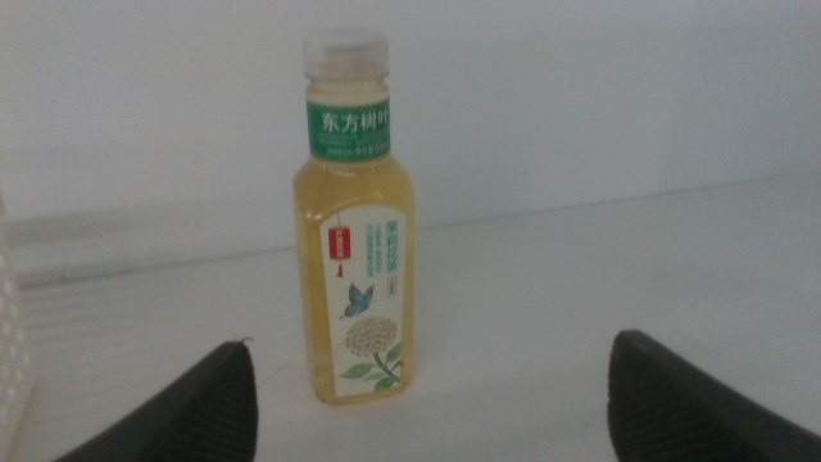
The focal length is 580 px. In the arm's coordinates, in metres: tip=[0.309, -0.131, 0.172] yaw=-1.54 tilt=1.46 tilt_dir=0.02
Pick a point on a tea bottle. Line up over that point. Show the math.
Tea bottle: pixel (353, 218)
Spot straight below the gripper: below the picture
Error right in the picture ≈ -0.030 m
Error up in the picture ≈ 0.163 m
Picture right, in the arm's axes = (cos(yaw), sin(yaw)) = (cos(-1.54), sin(-1.54)) = (0.031, -1.000)
Picture up, in the arm's axes = (-sin(yaw), cos(yaw)) = (1.000, 0.031)
Move = error right × picture right + error up × picture up = -0.030 × (0.031, -1.000) + 0.163 × (1.000, 0.031) = (0.162, 0.035) m
New position = tip + move = (0.309, -0.131) + (0.162, 0.035) = (0.471, -0.096) m
Distance to move = √(0.162² + 0.035²) = 0.166 m
Lined up to begin with (within 0.02 m)? 0.166 ≥ 0.02, so no
